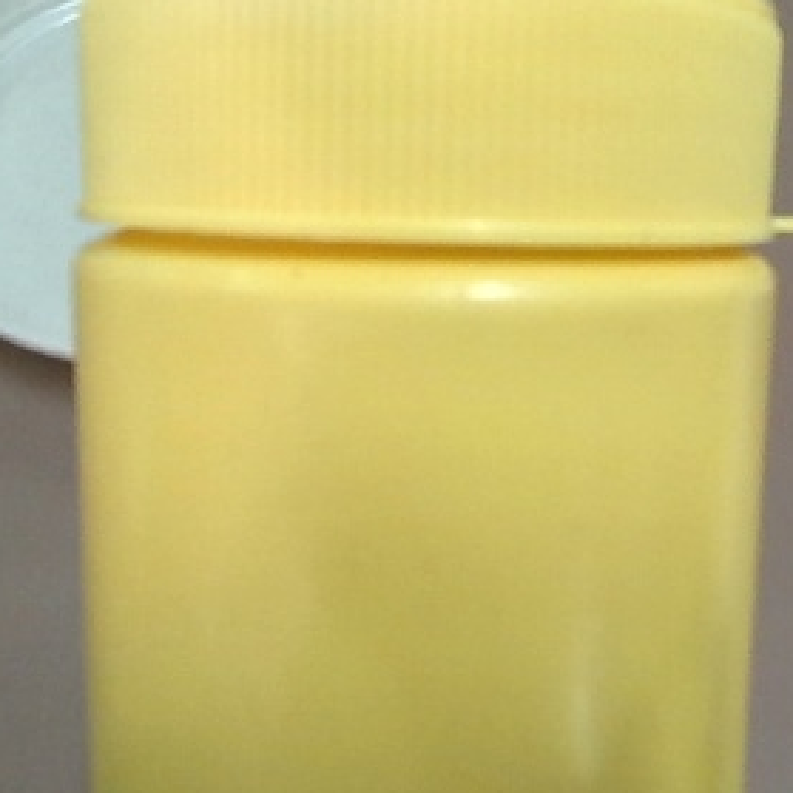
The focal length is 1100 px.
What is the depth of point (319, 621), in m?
0.07
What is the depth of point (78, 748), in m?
0.31
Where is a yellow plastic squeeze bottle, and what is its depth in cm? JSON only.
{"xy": [430, 299], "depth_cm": 7.1}
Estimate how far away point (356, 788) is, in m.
0.08
